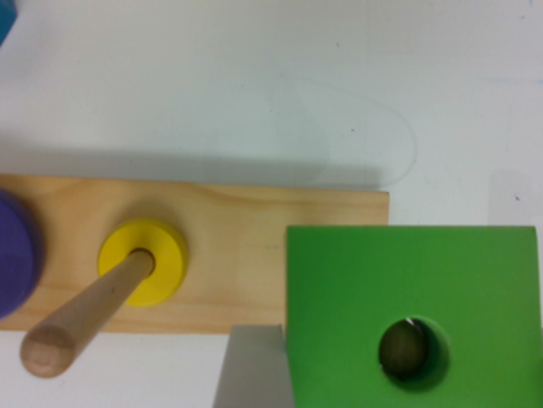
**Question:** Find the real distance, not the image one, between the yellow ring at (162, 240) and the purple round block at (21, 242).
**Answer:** 7.2 centimeters

